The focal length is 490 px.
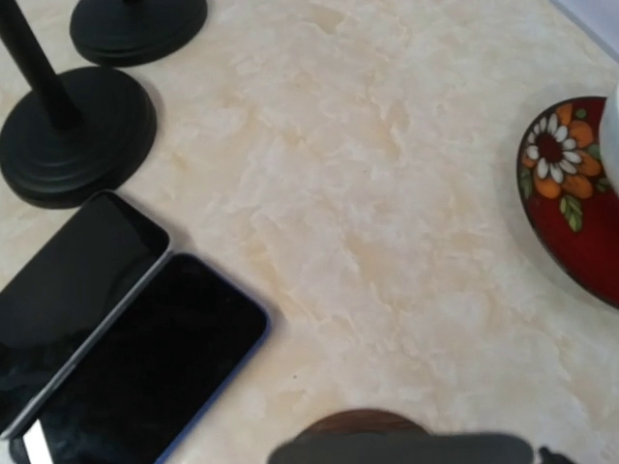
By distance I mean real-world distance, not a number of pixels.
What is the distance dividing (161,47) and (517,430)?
0.342 metres

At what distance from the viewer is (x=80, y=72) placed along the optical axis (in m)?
0.326

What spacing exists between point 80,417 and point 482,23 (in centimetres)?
39.1

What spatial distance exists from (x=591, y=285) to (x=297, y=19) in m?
0.282

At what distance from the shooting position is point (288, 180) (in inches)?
11.81

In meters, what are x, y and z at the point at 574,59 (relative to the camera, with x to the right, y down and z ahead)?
(0.213, -0.137, 0.350)

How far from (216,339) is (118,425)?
0.215ft

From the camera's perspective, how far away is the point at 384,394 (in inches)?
9.52

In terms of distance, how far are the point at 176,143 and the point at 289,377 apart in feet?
0.547

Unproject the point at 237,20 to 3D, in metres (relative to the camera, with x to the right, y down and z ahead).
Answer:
(-0.053, -0.166, 0.368)

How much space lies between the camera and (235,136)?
1.034ft

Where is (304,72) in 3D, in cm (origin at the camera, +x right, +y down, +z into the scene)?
(0.0, -11.3, 34.1)

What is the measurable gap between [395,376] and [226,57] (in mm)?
250

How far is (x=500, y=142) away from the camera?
0.312 meters

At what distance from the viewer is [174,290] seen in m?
0.258

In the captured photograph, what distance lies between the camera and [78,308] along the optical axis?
25.1 cm

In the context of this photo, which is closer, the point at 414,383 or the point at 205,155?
the point at 414,383

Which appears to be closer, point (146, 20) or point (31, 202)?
point (31, 202)

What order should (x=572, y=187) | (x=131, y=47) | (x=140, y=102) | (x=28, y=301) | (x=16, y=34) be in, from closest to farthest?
(x=16, y=34), (x=28, y=301), (x=572, y=187), (x=140, y=102), (x=131, y=47)

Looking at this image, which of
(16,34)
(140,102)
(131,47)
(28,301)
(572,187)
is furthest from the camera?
(131,47)

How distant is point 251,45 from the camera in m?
0.354

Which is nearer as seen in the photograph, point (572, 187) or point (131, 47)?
point (572, 187)

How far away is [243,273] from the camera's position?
27.3 cm
